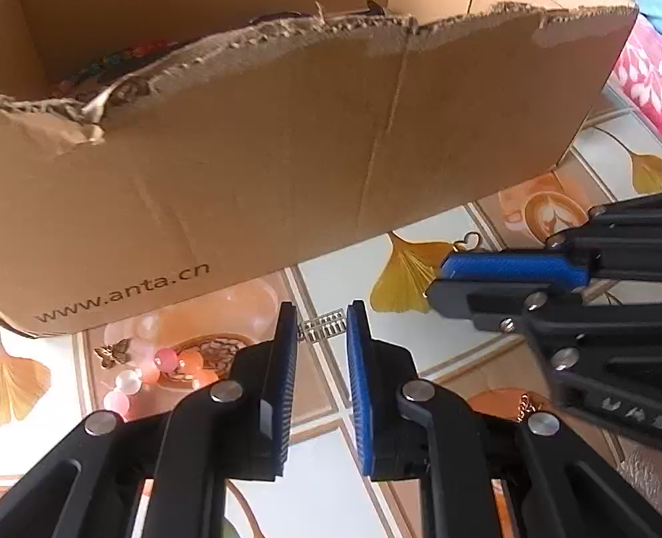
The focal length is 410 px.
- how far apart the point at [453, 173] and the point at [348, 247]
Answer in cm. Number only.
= 5.7
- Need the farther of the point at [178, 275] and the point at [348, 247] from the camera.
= point at [348, 247]
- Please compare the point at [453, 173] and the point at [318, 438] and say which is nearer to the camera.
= point at [318, 438]
